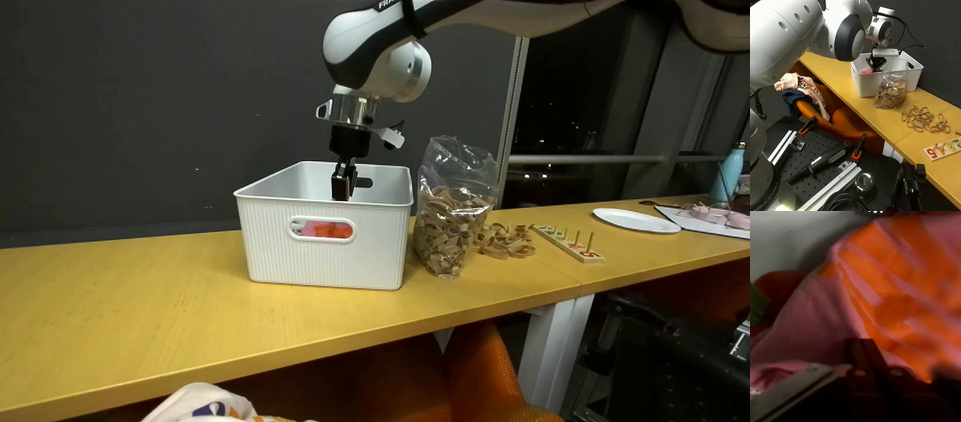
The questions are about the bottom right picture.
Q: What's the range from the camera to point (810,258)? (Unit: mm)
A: 229 mm
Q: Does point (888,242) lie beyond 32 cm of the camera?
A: no
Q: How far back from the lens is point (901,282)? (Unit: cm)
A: 18.5 cm
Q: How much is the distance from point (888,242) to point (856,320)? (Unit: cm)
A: 4.8 cm
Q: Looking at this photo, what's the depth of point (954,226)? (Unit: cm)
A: 17.8 cm
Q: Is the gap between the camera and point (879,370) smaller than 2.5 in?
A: no
